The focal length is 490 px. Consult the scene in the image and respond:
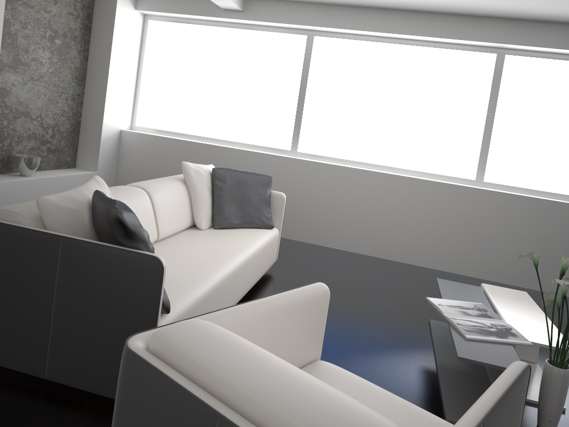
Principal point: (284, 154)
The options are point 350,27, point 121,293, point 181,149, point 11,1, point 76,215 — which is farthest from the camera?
point 181,149

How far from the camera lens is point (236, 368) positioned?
106 cm

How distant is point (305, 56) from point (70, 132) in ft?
8.83

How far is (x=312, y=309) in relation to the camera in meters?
1.77

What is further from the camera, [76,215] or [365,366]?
[365,366]

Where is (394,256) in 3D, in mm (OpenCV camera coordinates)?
(1121, 1029, 4971)

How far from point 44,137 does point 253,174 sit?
2415 mm

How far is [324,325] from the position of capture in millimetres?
1857

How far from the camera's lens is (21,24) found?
4.48 meters

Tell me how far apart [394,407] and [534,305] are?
197 cm

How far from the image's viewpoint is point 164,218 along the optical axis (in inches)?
126

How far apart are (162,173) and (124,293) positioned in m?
3.79

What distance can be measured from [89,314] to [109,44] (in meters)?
4.02

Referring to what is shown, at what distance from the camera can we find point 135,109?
5.92 m

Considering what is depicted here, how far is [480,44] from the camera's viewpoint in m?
4.80

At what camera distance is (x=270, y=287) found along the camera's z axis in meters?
3.67

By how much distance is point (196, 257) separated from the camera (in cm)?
287

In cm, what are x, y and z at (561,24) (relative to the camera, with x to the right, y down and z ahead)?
(256, -120, 452)

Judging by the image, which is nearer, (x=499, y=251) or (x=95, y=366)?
(x=95, y=366)

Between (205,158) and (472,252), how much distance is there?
9.71ft

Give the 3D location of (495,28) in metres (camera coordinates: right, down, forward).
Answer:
(2.01, -1.20, 4.66)

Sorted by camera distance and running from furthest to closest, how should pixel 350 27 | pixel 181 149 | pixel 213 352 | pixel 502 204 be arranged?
pixel 181 149 > pixel 350 27 > pixel 502 204 > pixel 213 352

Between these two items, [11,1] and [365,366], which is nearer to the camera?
[365,366]
